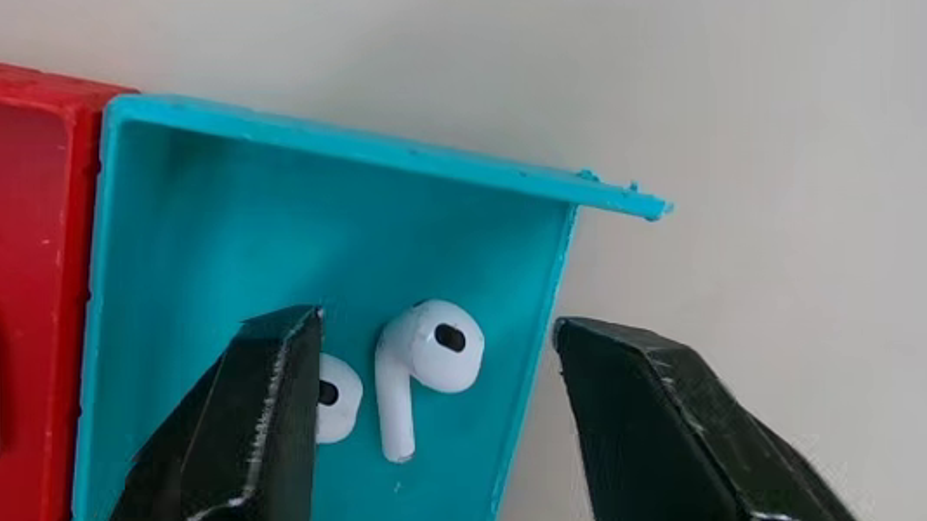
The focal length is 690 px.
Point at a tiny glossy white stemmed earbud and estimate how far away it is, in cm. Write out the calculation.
Location: (431, 346)
Opposite edges: (378, 415), (464, 312)
Apparent size = √((464 - 378)² + (415 - 312)²) = 134 px
Real size ≈ 2.3 cm
Distance from the camera = focal length × real size / apparent size = 690 × 2.3 / 134 = 11.8 cm
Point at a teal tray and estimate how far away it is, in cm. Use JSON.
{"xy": [235, 212], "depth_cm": 11.1}
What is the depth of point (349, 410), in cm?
11.4
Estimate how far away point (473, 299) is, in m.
0.12
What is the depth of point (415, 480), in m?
0.12
